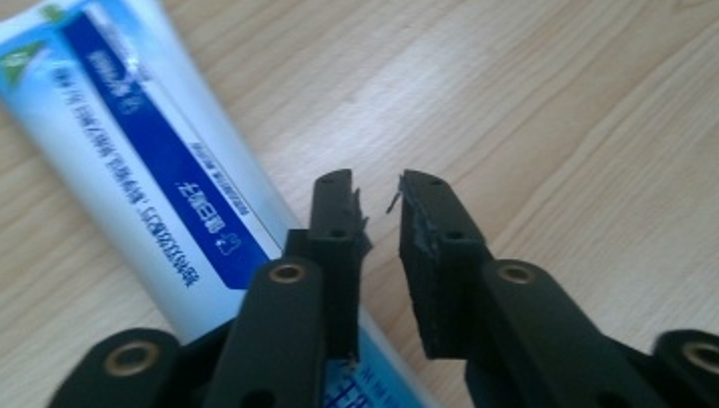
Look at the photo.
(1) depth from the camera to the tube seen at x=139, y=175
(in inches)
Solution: The depth is 4.5 inches.
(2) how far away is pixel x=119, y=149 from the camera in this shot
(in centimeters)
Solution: Pixel x=119, y=149 sits about 11.4 centimeters away.
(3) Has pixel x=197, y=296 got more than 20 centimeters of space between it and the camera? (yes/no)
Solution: No
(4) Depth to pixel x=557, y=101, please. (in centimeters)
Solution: Depth: 15.7 centimeters.
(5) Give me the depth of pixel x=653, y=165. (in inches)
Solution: I'd estimate 6.1 inches.
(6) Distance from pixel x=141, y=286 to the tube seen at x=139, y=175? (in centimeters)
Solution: The distance is about 3.2 centimeters.
